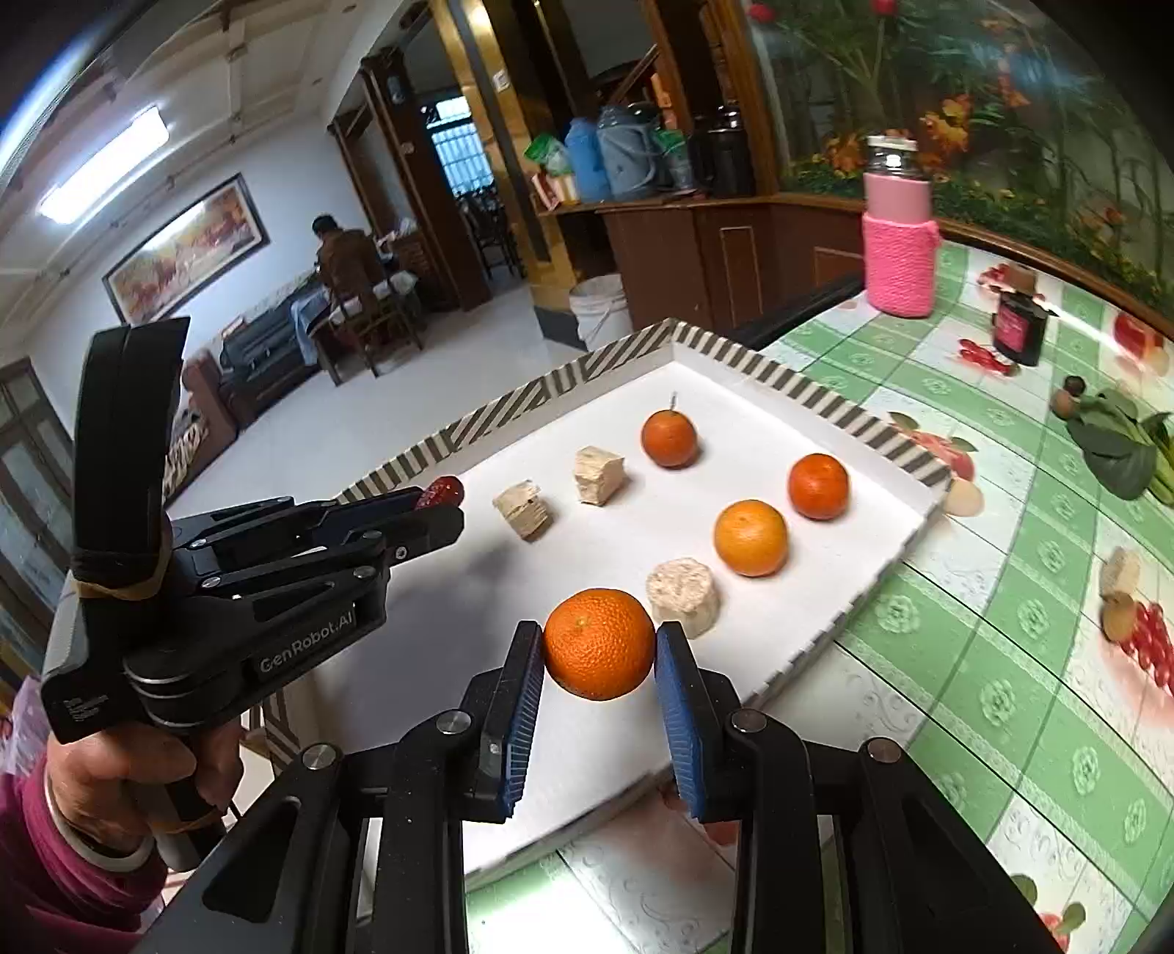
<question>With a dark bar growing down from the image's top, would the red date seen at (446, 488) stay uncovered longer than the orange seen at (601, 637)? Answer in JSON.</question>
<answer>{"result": "no"}</answer>
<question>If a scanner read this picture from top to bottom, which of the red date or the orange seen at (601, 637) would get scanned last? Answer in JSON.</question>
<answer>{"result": "the orange"}</answer>
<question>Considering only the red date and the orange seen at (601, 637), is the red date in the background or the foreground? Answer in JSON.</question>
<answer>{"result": "the background"}</answer>
